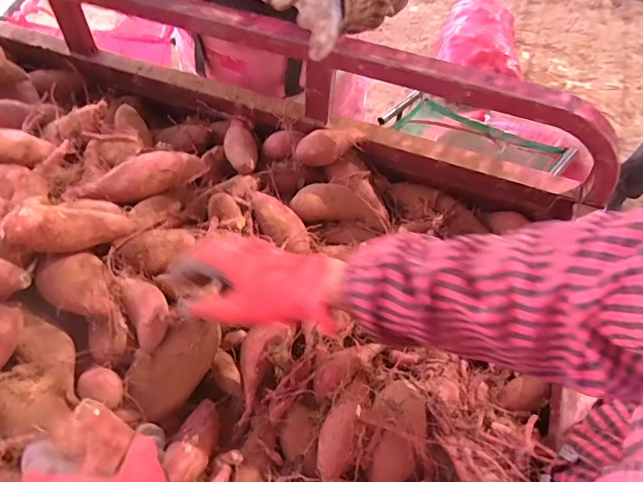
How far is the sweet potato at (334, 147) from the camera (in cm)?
73.1
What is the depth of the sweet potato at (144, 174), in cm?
63.3
